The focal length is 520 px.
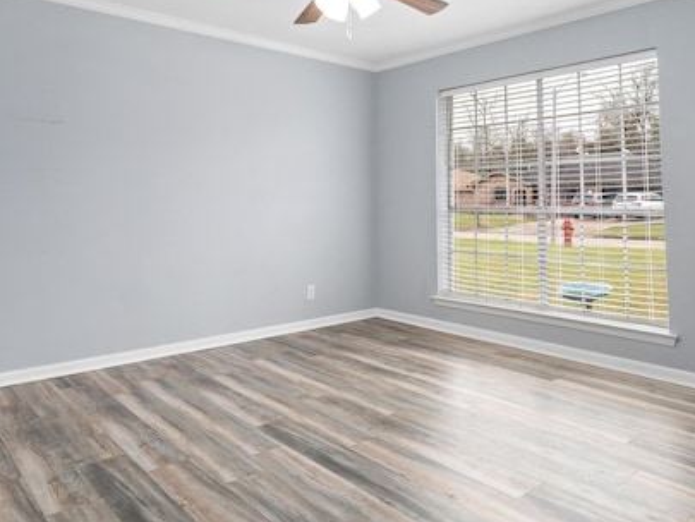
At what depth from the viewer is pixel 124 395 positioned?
10.4 ft

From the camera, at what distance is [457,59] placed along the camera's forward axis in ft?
14.8

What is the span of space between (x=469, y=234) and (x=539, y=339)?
109 cm

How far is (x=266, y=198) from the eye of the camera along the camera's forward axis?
178 inches

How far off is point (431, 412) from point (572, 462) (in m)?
0.77

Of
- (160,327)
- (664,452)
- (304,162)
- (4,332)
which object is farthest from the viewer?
(304,162)

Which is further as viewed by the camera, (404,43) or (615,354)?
(404,43)

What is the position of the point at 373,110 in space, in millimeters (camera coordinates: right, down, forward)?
(261, -1535, 5261)

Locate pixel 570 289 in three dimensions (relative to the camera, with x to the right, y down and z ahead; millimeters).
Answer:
(1675, 206, 3969)

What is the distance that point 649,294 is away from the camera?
355 centimetres

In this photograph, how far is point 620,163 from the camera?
11.9 ft

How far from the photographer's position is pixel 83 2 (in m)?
3.46

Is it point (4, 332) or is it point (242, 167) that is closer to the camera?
point (4, 332)

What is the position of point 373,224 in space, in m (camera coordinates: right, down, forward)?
(0.26, -0.38, 5.33)

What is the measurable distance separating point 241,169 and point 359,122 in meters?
1.44

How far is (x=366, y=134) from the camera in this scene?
5.22 m

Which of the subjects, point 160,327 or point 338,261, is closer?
point 160,327

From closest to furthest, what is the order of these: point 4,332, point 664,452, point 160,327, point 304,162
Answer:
point 664,452 → point 4,332 → point 160,327 → point 304,162

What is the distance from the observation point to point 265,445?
251cm

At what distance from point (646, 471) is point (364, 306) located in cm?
328

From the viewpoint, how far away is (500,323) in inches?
171

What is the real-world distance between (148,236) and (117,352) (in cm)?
86

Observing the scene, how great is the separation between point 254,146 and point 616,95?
2.80m
